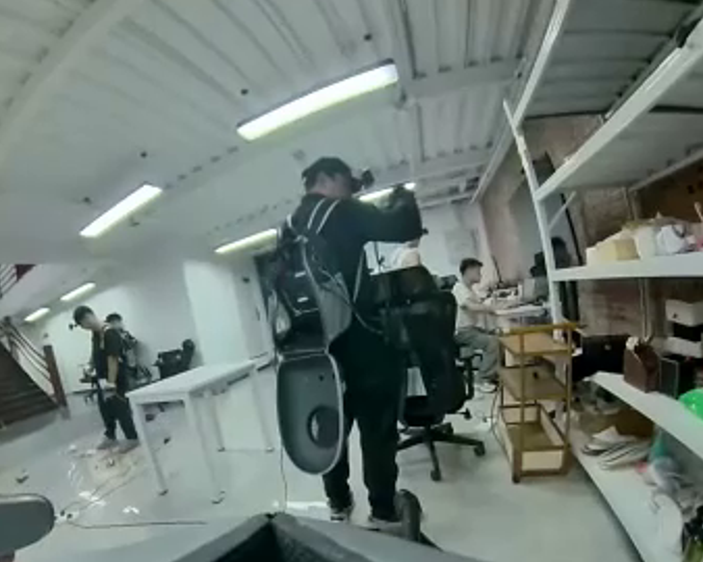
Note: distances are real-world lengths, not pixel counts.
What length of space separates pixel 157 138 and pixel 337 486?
304.5cm

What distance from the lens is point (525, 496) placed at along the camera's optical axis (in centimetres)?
124.7

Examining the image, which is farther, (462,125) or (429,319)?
(462,125)

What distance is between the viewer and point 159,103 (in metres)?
2.09

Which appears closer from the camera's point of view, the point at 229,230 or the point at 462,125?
the point at 462,125

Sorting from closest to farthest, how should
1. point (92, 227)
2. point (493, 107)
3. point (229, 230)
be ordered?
point (92, 227) → point (493, 107) → point (229, 230)

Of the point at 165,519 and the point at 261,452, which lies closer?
the point at 165,519

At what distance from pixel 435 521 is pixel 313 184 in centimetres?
156.4

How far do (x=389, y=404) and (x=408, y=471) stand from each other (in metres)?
0.80

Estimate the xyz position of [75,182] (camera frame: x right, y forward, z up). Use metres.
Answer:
(-2.578, 2.397, 1.153)

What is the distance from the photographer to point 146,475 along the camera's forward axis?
5.784 ft

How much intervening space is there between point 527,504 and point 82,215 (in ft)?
15.22

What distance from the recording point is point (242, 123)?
7.338ft

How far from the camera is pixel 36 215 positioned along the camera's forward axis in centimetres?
240.6

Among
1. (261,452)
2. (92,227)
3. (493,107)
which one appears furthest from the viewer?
(493,107)

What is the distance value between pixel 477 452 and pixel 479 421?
1.551 feet

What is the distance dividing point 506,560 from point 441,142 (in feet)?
14.49

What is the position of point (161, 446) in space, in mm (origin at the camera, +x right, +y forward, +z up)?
(-1823, 2382, -1565)

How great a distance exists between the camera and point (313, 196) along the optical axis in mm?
1296

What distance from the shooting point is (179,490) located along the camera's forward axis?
5.106 feet

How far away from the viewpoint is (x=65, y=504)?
4.056 feet

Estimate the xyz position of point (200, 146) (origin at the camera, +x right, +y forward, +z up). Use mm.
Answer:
(-1390, 2860, 1382)

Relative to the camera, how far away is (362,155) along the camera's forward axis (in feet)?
13.61
